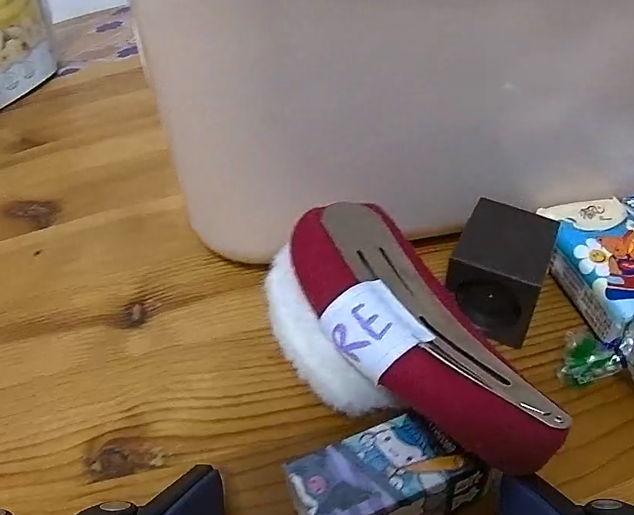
Who's closer to the camera, pixel (x=414, y=474) or pixel (x=79, y=438)?
pixel (x=414, y=474)

Who's closer to the camera, pixel (x=137, y=312) or pixel (x=511, y=276)?
pixel (x=511, y=276)

Who's closer to the camera, pixel (x=596, y=189) or pixel (x=605, y=272)?
pixel (x=605, y=272)

How far away does pixel (x=64, y=362) sit from the point where this was shot?
20.1 centimeters

Roughly how far is pixel (x=137, y=312) from pixel (x=79, y=438) in the actual scene?
5.8 centimeters

